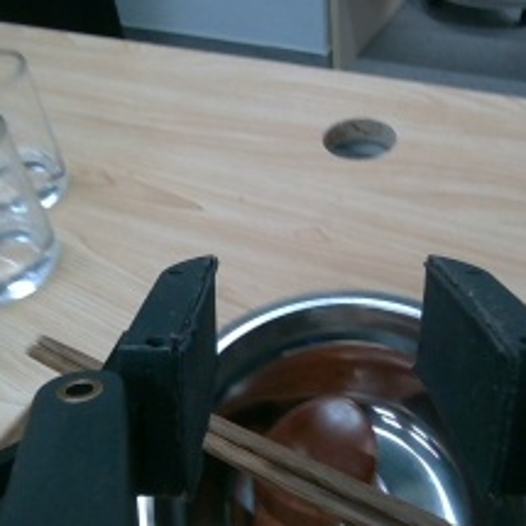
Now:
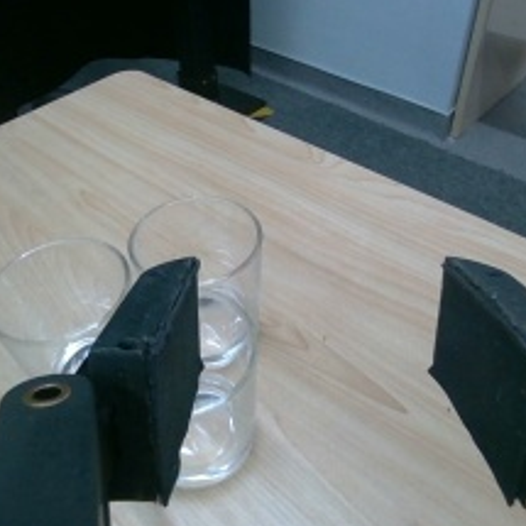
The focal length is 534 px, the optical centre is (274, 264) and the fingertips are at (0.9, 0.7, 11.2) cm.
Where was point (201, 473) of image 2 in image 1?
[7, 292]
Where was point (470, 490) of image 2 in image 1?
[256, 249]
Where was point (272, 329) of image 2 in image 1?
[82, 177]
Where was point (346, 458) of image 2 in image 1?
[145, 252]
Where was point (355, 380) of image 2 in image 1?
[157, 196]
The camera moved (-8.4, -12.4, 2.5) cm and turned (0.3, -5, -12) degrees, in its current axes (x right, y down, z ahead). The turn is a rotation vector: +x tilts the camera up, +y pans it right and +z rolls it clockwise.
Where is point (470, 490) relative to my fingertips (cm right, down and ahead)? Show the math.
Same point in image 1: (256, 249)
Lens distortion: small
With the camera's turn undone = (256, 249) rotated by (-0.3, 5, 12) degrees = (306, 253)
Disparity in y = 253 - 490 = -237 px
Pixels from centre = 253 - 264 = -11 px
Depth = (focal length × move down - pixels from centre × move ahead) / disparity = (534 × (-12.4) - (-11) × 2.5) / (-237) = (-6621.6 - (-27.5)) / (-237) = -6594.1 / (-237) = 27.8 cm
Right of the camera ≈ 10.3 cm
Down from the camera ≈ 11.9 cm
Offset = (right, down, depth) - fingertips = (10.3, 11.9, 27.8) - (0.9, 0.7, 11.2) = (9.4, 11.2, 16.6) cm
Between the fingers? no
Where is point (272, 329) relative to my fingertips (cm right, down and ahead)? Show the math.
Same point in image 1: (82, 177)
Lens distortion: small
With the camera's turn undone = (82, 177) rotated by (-0.3, 5, 12) degrees = (154, 150)
Disparity in y = 150 - 329 = -179 px
Pixels from centre = 150 - 264 = -114 px
Depth = (focal length × move down - pixels from centre × move ahead) / disparity = (534 × (-12.4) - (-114) × 2.5) / (-179) = (-6621.6 - (-285)) / (-179) = -6336.6 / (-179) = 35.4 cm
Right of the camera = (x - centre x) × depth / focal length = (272 - 274) × 35.4 / 534 = -0.1 cm
Down from the camera = (y - centre y) × depth / focal length = (329 - 264) × 35.4 / 534 = 4.3 cm
Offset = (right, down, depth) - fingertips = (-0.1, 4.3, 35.4) - (0.9, 0.7, 11.2) = (-1.0, 3.6, 24.2) cm
Between the fingers? no
